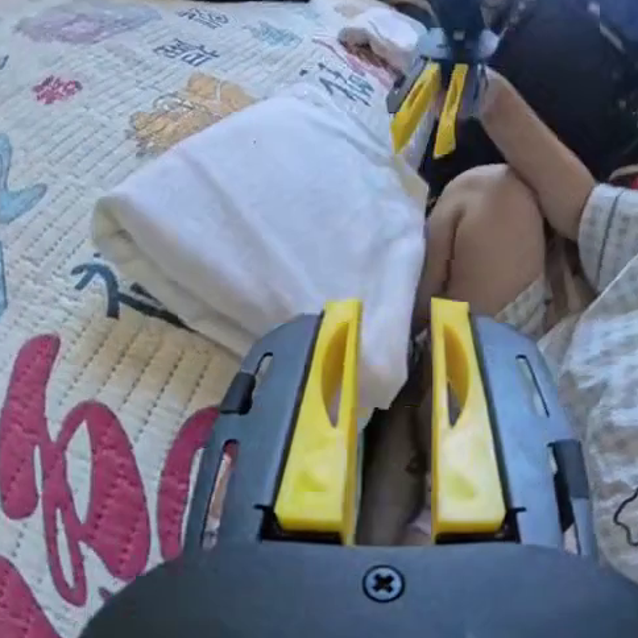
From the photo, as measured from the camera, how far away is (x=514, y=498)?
5.8cm

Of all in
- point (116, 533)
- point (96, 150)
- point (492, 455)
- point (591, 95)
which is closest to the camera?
point (492, 455)

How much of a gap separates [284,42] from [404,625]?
2.016ft

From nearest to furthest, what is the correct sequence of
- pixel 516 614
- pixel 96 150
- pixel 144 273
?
1. pixel 516 614
2. pixel 144 273
3. pixel 96 150

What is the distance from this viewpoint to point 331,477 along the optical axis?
0.230 feet

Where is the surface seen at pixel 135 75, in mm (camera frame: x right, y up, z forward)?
(-193, 230, 298)

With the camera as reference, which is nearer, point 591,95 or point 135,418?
point 135,418

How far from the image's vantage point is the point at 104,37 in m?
0.318

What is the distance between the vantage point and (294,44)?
464mm

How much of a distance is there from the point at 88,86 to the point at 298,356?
349 mm

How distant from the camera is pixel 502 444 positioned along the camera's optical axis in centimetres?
6.8

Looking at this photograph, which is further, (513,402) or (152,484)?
(152,484)

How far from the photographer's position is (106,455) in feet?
0.484

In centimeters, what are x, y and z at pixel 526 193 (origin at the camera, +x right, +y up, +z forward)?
(28.2, 17.4, 43.5)

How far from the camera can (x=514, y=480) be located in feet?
0.201

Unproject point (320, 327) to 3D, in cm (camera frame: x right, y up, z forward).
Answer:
(0.0, -0.2, 10.7)

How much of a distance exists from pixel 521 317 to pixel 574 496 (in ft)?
1.468

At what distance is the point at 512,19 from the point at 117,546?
4.214 feet

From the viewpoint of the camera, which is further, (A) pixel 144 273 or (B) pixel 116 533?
(A) pixel 144 273

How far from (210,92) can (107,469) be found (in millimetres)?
334

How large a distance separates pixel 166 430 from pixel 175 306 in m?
0.061

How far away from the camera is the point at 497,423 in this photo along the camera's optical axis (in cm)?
7.3

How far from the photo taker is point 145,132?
26.0 cm
